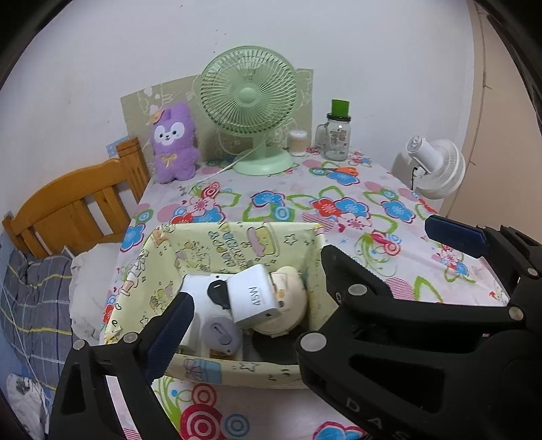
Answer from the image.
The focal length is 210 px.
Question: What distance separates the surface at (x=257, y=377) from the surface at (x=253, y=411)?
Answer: Around 10.1 cm.

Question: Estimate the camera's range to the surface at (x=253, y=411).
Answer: Close to 15.8 cm.

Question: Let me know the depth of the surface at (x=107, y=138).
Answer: 44.5 cm, roughly.

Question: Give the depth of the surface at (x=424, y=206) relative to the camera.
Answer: 40.6 cm, roughly.

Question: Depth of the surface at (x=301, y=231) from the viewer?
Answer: 22.0 cm from the camera.

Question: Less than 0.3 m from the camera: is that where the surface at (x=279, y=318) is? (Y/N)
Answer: Y

